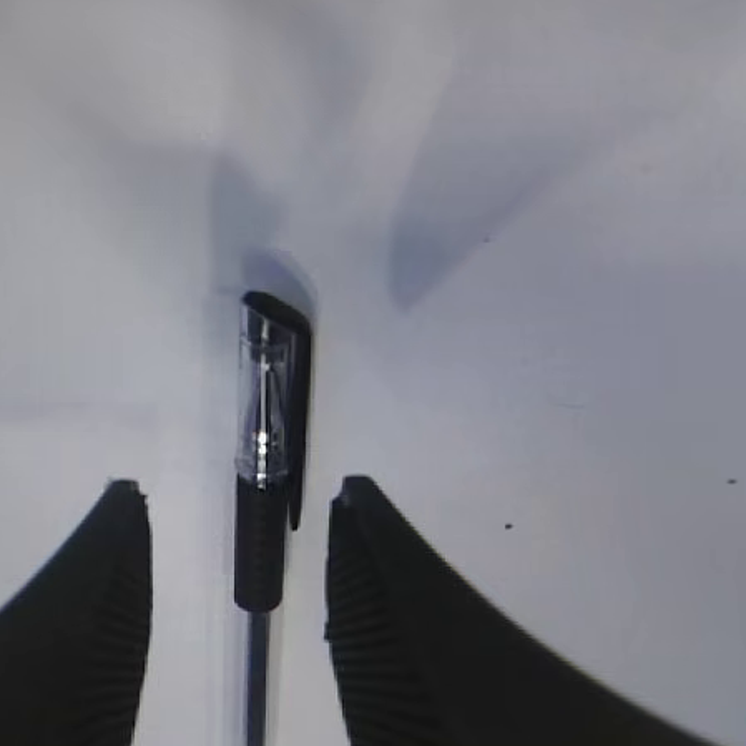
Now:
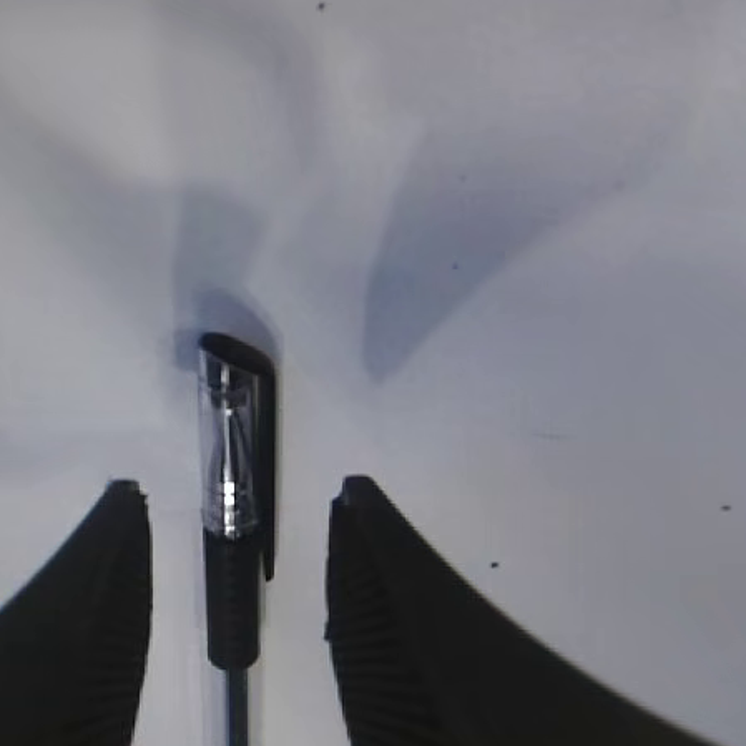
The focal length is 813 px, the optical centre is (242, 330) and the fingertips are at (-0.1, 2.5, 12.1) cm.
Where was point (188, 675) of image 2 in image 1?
[214, 617]
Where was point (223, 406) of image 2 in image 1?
[262, 361]
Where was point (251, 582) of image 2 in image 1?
[279, 529]
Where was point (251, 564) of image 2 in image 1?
[279, 511]
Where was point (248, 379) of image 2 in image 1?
[286, 336]
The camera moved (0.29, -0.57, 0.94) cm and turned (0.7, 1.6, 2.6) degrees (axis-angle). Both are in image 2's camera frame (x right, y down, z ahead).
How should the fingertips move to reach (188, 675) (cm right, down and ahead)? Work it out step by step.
Same point in image 1: (214, 617)
Lens distortion: small
Corrected for the turn = (214, 617) rotated by (-0.7, -1.6, -2.6) degrees = (204, 630)
Shift in y = 630 − 675 = -45 px
Pixels from centre = 630 − 330 = 300 px
Depth = (focal length × move down − pixels from centre × move ahead) ÷ shift = (813 × (-0.57) − 300 × 0.94) ÷ (-45) = (-463.41 − 282) ÷ (-45) = -745.41 ÷ (-45) = 16.6 cm
Right of the camera = (x − centre x) × depth ÷ focal length = (188 − 242) × 16.6 ÷ 813 = -1.1 cm
Down from the camera = (y − centre y) × depth ÷ focal length = (675 − 330) × 16.6 ÷ 813 = 7.0 cm
Offset = (right, down, depth) − fingertips = (-1.1, 7.0, 16.6) − (-0.1, 2.5, 12.1) = (-1.0, 4.5, 4.5) cm
Between the fingers? no
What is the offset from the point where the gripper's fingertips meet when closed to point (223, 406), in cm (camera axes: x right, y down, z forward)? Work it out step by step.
Same point in image 1: (262, 361)
Lens distortion: small
Corrected for the turn = (262, 361) rotated by (-0.7, -1.6, -2.6) degrees = (241, 371)
Shift in y = 371 − 406 = -35 px
Pixels from centre = 371 − 330 = 41 px
Depth = (focal length × move down − pixels from centre × move ahead) ÷ shift = (813 × (-0.57) − 41 × 0.94) ÷ (-35) = (-463.41 − 38.54) ÷ (-35) = -501.95 ÷ (-35) = 14.3 cm
Right of the camera = (x − centre x) × depth ÷ focal length = (223 − 242) × 14.3 ÷ 813 = -0.3 cm
Down from the camera = (y − centre y) × depth ÷ focal length = (406 − 330) × 14.3 ÷ 813 = 1.3 cm
Offset = (right, down, depth) − fingertips = (-0.3, 1.3, 14.3) − (-0.1, 2.5, 12.1) = (-0.2, -1.2, 2.2) cm
Between the fingers? no
